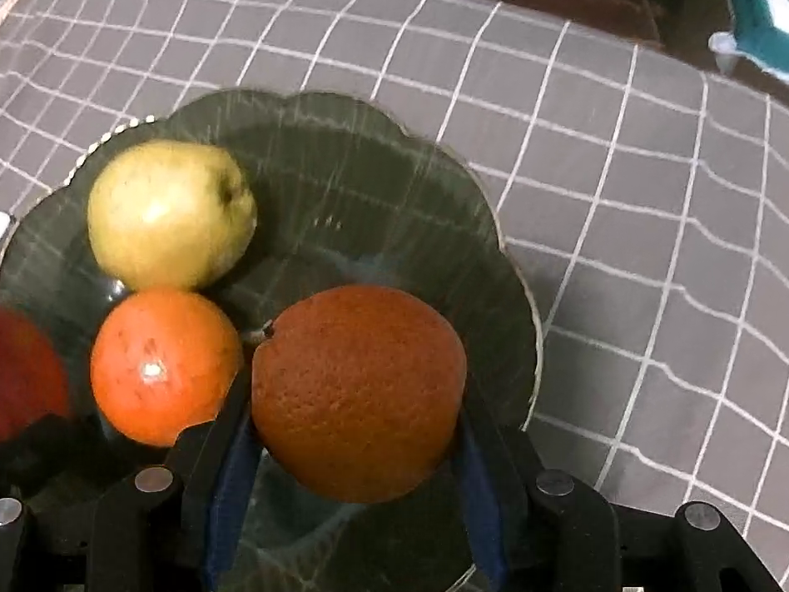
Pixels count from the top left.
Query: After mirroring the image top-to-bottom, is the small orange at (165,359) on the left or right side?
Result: Left.
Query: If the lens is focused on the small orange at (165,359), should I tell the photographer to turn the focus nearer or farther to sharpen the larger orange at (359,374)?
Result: Nearer.
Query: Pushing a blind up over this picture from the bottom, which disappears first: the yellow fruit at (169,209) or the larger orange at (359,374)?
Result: The larger orange.
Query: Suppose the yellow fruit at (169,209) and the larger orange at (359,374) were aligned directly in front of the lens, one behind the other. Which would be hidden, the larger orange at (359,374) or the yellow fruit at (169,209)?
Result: The yellow fruit.
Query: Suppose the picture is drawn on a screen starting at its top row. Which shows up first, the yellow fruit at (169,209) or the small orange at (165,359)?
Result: The yellow fruit.
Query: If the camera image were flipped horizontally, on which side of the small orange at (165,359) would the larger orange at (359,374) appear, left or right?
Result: Left.
